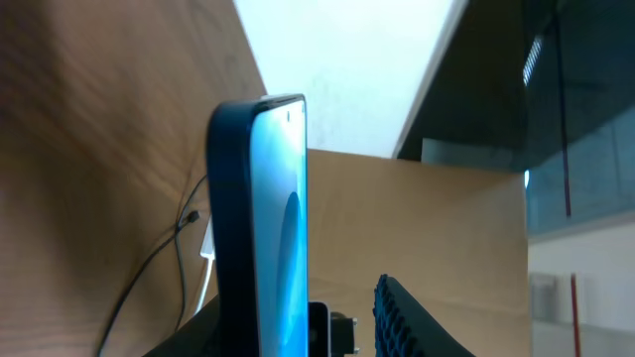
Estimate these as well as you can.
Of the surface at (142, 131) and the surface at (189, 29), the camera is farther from the surface at (189, 29).
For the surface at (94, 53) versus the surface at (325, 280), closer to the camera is the surface at (94, 53).
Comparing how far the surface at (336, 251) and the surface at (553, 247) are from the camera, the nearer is the surface at (336, 251).
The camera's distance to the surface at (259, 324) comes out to 6cm.
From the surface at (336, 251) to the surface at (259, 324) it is 96cm.
